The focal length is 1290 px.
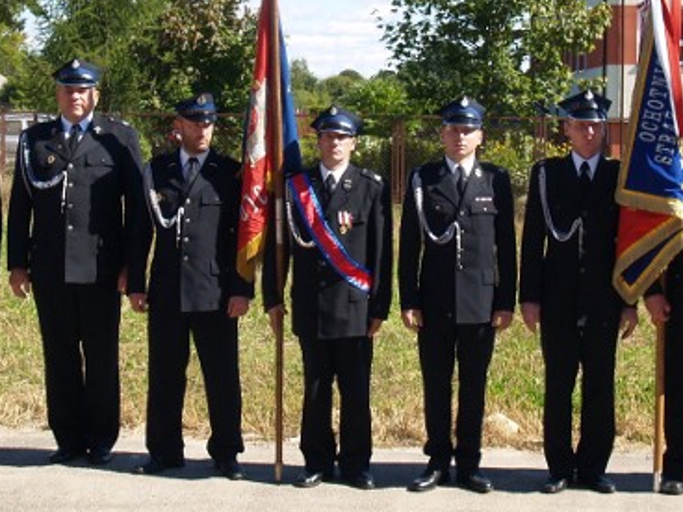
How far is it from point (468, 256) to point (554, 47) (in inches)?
572

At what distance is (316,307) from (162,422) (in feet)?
3.24

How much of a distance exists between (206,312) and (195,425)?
3.87ft

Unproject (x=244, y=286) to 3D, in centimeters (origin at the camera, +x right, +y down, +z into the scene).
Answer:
(-48, 15, 638)

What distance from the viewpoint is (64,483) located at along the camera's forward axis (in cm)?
620

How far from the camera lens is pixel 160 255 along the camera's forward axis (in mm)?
6397

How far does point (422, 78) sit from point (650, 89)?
47.5ft

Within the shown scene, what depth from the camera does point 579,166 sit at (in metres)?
6.17

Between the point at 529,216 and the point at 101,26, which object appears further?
the point at 101,26

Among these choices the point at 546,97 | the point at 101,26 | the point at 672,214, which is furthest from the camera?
the point at 101,26

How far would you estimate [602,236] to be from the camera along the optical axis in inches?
239

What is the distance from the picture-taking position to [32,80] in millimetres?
34509

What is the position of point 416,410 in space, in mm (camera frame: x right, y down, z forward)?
(425, 872, 7397)

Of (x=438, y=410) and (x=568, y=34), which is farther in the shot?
(x=568, y=34)

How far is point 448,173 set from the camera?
6.17 m

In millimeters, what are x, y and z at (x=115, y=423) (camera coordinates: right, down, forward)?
(-1140, 845, 6612)

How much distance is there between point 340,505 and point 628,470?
158 cm

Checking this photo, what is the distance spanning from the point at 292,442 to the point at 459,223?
69.5 inches

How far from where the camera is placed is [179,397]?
6473mm

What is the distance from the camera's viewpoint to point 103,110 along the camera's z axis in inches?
1068

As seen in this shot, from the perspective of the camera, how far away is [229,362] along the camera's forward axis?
6.43 m

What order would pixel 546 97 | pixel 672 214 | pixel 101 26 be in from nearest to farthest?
pixel 672 214 → pixel 546 97 → pixel 101 26
